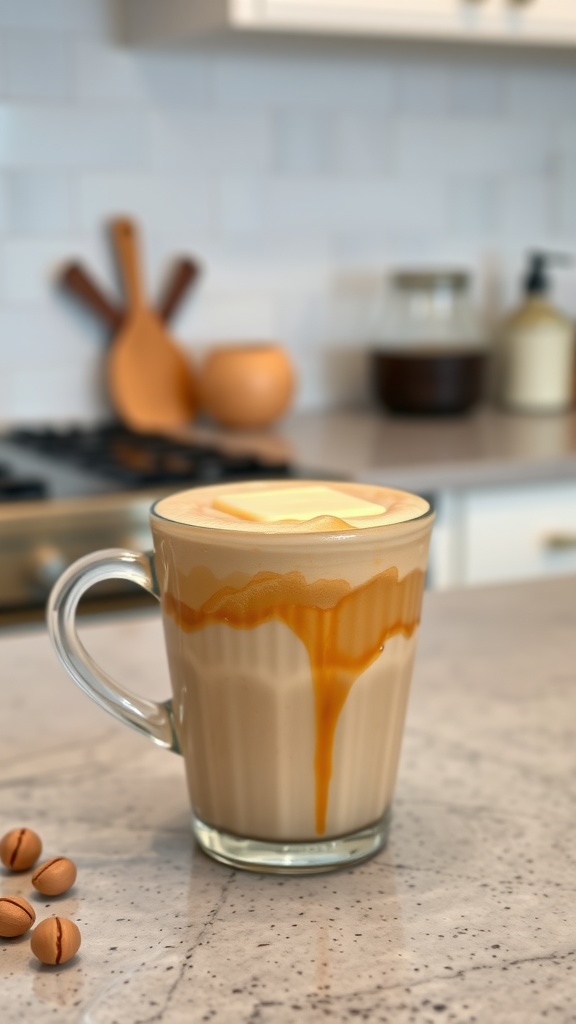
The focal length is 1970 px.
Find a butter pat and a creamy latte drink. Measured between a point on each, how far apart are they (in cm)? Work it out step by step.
Butter pat: pixel (294, 505), depth ≈ 61.4 cm
Creamy latte drink: pixel (274, 658), depth ≈ 59.8 cm
Difference across the image ≈ 4.7 cm
Depth difference = 61.4 - 59.8 = 1.6 cm
Distance = √(difference across the image² + depth difference²) = √(4.7² + 1.6²) = 5.0 cm
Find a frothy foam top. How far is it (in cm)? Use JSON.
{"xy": [300, 499], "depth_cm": 61.9}
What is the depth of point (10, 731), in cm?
70.5
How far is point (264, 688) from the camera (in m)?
0.601
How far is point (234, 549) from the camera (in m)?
0.591
